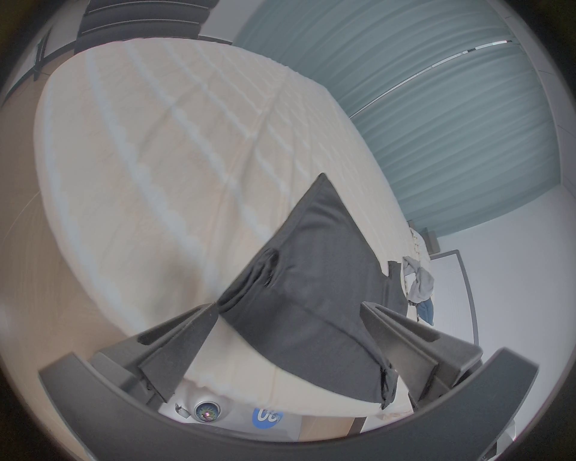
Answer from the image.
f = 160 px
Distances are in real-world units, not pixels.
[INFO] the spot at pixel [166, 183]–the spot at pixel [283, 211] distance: 14cm
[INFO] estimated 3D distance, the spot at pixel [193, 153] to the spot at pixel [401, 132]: 168cm
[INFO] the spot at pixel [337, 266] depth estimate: 25cm
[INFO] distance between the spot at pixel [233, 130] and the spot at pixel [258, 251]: 17cm
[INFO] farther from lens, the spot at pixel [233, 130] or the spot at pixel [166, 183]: the spot at pixel [233, 130]
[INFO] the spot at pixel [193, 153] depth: 14cm
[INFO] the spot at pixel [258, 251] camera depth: 17cm
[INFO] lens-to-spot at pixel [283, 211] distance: 21cm
